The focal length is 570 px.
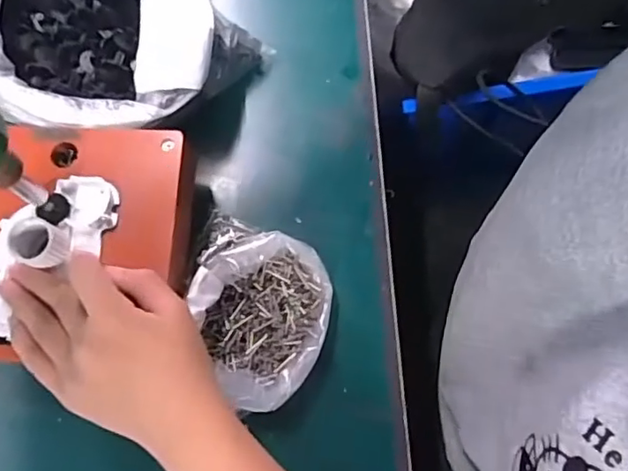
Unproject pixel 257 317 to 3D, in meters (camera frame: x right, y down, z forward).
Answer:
(-0.039, 0.057, 0.398)

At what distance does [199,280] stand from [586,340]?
0.775 ft

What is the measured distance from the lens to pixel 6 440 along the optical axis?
0.386m

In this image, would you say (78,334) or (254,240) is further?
(254,240)

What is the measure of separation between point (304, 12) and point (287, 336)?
0.907ft

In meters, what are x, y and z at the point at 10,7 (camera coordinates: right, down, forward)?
(-0.229, -0.172, 0.432)

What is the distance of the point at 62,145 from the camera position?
1.232 ft

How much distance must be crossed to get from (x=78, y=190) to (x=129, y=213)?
3.5cm

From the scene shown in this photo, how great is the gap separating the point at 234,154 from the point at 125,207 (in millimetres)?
119

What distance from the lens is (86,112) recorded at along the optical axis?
0.382 m

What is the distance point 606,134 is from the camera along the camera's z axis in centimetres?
25.8

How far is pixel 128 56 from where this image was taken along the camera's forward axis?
41.9 cm

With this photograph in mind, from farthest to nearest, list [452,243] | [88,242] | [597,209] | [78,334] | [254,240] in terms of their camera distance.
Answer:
[452,243], [254,240], [88,242], [78,334], [597,209]

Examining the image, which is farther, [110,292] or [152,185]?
[152,185]

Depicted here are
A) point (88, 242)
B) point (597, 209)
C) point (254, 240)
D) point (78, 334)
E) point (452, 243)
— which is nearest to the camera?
point (597, 209)

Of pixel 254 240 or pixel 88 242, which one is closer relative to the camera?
pixel 88 242

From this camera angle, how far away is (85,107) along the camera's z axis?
38.3 cm

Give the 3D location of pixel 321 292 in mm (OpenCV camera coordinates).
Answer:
(5, 40, 399)

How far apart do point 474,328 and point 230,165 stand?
22.3 cm

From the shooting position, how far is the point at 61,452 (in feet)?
1.266

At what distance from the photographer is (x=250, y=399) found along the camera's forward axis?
0.366 m

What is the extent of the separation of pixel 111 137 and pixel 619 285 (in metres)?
0.309

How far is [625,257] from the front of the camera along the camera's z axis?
26.0 cm
